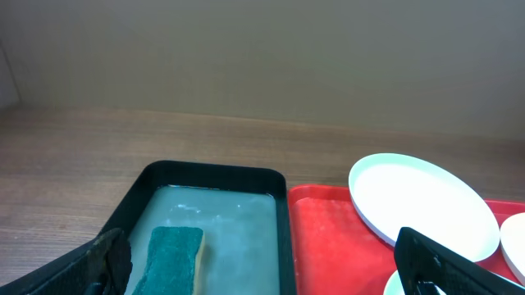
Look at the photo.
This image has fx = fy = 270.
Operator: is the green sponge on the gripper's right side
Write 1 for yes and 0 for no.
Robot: 0
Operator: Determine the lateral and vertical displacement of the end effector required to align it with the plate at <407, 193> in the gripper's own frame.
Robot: Right 0.221 m; down 0.168 m.
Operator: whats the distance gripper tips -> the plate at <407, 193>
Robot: Approx. 0.382 m.
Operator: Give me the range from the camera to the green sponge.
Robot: Approx. 0.261 m.
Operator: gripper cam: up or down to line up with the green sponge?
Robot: Down.
